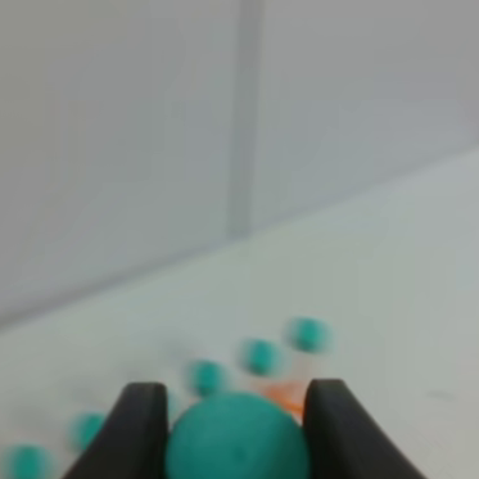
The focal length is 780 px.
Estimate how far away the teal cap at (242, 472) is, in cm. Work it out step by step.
Physical size ≈ 1.9 cm
Edge pixels: (166, 472), (308, 472)
Size in pixels = 308 - 166 = 142 px
Distance from the camera = focal length * physical size / size in pixels = 780 * 1.9 / 142 = 10.4 cm
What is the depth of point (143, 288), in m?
0.626
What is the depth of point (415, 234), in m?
0.697
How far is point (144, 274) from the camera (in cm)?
63.2
